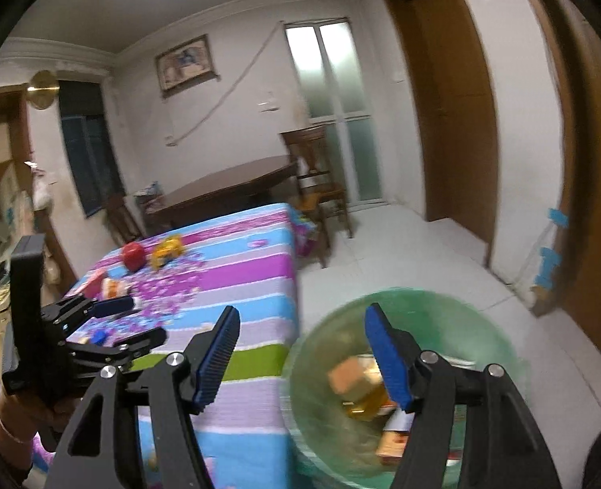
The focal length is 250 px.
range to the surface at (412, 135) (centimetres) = 162
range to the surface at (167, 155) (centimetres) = 199
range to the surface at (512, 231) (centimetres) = 84
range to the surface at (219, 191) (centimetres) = 112
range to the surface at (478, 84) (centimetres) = 88
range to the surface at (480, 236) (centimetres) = 134
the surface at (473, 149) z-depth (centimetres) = 118
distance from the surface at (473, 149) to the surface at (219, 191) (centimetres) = 152
